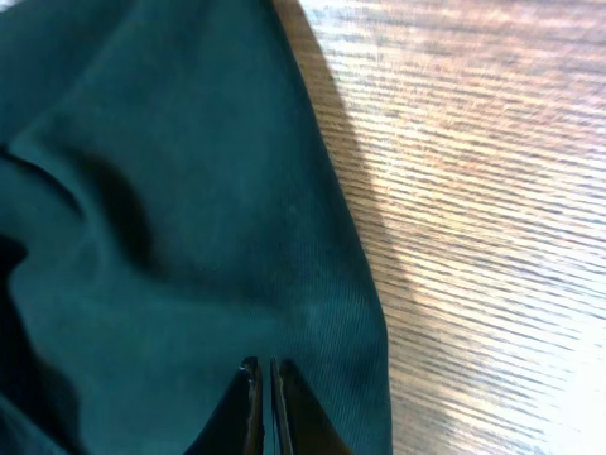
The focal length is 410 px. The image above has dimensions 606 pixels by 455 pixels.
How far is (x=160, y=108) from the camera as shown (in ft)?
0.404

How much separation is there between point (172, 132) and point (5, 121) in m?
0.074

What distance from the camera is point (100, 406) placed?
0.525ft

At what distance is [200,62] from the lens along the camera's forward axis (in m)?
0.115

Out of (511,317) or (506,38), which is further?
(511,317)

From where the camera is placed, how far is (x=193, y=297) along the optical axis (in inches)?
5.27

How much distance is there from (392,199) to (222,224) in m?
0.051

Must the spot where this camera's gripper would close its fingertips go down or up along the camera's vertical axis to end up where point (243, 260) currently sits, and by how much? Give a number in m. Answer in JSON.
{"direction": "up", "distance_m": 0.024}

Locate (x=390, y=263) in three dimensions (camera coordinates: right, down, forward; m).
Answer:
(0.025, 0.010, 0.121)

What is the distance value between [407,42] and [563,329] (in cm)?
8.4

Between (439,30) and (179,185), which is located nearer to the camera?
(439,30)

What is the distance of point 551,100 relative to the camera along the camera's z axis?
95mm

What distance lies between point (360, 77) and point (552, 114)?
45 millimetres

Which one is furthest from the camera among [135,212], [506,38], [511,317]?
[135,212]

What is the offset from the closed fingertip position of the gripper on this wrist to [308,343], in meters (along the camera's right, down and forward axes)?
(0.008, 0.000, 0.030)

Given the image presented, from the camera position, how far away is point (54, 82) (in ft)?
0.438

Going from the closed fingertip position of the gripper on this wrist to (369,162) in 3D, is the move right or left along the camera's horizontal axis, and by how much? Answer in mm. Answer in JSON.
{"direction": "right", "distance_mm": 25}

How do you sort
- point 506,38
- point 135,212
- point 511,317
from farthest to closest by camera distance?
point 135,212, point 511,317, point 506,38

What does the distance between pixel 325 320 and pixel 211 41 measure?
8.6 cm

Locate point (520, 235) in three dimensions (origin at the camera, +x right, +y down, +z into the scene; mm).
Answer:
(55, 2, 107)

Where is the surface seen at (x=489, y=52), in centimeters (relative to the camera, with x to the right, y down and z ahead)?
(4.2, -4.0, 9.6)

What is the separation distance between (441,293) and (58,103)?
139 mm

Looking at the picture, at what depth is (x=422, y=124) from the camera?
10.6cm

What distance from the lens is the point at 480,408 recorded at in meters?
0.128

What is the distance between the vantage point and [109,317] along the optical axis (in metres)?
0.147

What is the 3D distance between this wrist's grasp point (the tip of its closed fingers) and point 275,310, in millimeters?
33
